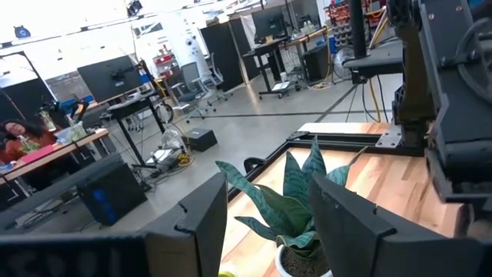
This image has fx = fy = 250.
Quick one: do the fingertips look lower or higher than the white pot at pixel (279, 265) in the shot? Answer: higher
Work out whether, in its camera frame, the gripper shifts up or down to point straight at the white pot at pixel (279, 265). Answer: down
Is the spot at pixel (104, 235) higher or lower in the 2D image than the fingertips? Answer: lower
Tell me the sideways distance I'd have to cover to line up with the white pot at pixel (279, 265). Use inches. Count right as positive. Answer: 1.3
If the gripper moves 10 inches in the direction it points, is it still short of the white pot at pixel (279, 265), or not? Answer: no
